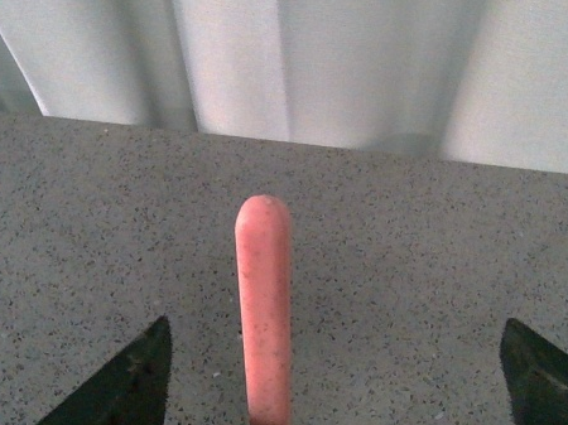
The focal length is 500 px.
Find the depth of point x=510, y=201. Measure in centimetres.
Answer: 33.4 centimetres.
Find the depth of point x=25, y=241. Measure in centimetres.
Answer: 32.1 centimetres.
Find the depth of point x=408, y=154. Measure in centimetres.
Answer: 39.0 centimetres.
Find the depth of point x=394, y=39. Measure in centimetres.
Answer: 31.5 centimetres.
Find the depth of point x=200, y=54. Measure in centimetres.
Answer: 33.5 centimetres.
Find the depth of point x=277, y=207. Measure in centimetres.
Answer: 6.8 centimetres.
Given 56 centimetres, is point x=274, y=154 nearer the camera than that?
Answer: Yes.
Please give distance of point x=277, y=207 from point x=200, y=54. Measure in centimetres.
Answer: 29.2 centimetres.
